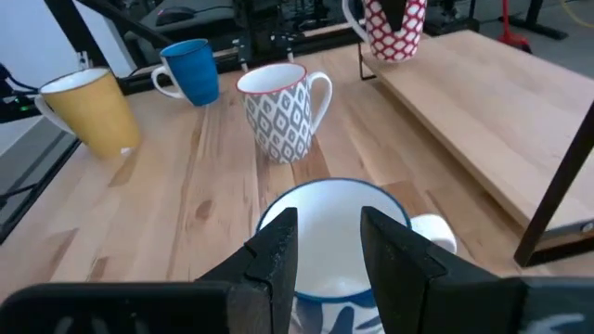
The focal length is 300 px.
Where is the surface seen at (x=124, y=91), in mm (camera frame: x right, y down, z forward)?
(-406, -176, 683)

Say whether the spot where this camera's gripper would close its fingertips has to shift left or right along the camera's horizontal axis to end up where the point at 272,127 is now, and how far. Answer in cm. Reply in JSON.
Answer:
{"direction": "left", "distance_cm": 4.5}

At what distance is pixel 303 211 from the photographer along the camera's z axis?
193 millimetres

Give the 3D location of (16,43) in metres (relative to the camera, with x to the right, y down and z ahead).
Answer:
(-2.205, -0.964, 2.306)

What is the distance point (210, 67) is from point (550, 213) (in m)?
0.525

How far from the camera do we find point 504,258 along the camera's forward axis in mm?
245

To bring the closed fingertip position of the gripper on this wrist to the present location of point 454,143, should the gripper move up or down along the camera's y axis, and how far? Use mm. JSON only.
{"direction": "up", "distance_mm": 43}

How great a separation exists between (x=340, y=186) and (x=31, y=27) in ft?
10.666

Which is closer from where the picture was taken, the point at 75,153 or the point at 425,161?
the point at 425,161

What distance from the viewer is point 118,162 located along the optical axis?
0.462 m

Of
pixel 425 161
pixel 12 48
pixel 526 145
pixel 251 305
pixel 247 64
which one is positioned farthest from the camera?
pixel 12 48

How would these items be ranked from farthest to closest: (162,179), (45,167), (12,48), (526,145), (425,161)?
(12,48)
(45,167)
(162,179)
(425,161)
(526,145)

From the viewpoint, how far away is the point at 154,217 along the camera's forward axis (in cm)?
35.1

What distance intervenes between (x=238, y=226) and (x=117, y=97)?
30.1 cm

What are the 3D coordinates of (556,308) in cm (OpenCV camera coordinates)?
(3.1, 1.7, 3.6)

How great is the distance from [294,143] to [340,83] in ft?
0.754

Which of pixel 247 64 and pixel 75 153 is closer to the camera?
pixel 75 153

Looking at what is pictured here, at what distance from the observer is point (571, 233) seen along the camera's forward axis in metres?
0.218

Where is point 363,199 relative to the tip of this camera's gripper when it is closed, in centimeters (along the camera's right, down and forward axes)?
(2.7, 0.0, 7.7)

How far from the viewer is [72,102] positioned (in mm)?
409

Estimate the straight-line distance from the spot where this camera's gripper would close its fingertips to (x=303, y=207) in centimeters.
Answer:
8.5

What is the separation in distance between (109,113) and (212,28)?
0.570m

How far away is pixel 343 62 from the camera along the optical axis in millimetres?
626

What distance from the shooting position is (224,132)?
48.0cm

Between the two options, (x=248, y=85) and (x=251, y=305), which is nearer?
(x=251, y=305)

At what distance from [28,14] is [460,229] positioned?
3.295 meters

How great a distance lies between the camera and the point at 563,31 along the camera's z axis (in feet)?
8.342
